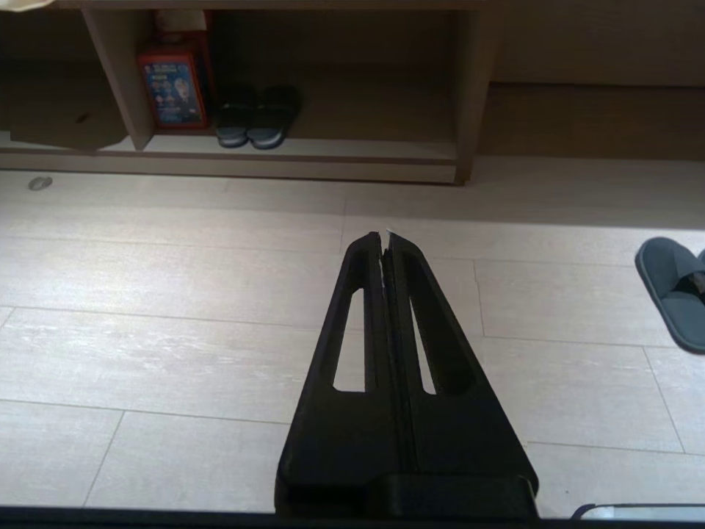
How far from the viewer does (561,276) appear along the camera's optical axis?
988 mm

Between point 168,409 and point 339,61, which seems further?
point 339,61

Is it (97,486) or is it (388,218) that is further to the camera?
(388,218)

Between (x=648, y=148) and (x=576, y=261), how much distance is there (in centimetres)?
50.2

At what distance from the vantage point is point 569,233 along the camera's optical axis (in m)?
1.069

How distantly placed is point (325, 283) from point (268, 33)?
881mm

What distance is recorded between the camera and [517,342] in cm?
88.2

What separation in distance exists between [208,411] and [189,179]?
2.146ft

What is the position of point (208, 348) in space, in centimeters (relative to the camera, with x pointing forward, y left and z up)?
(87.3, 26.6, -15.5)

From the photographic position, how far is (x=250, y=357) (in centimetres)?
86.1

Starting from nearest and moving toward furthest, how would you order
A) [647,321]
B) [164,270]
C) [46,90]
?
[647,321] < [164,270] < [46,90]

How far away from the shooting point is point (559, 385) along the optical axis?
0.821m

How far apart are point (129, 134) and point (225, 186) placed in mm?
262

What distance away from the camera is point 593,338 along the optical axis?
88.5cm

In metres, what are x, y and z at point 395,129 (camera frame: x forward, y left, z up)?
(1.226, -0.109, 0.344)

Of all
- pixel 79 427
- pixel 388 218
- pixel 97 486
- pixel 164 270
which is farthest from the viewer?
pixel 388 218

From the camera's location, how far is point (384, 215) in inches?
44.03

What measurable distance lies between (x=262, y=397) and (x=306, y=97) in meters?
0.873

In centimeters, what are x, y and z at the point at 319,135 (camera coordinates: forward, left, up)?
(121.9, 8.4, 32.9)

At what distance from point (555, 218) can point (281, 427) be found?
2.504 feet

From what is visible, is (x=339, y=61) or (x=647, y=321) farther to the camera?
(x=339, y=61)

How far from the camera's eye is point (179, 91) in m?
1.177

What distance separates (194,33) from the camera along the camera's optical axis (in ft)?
3.925
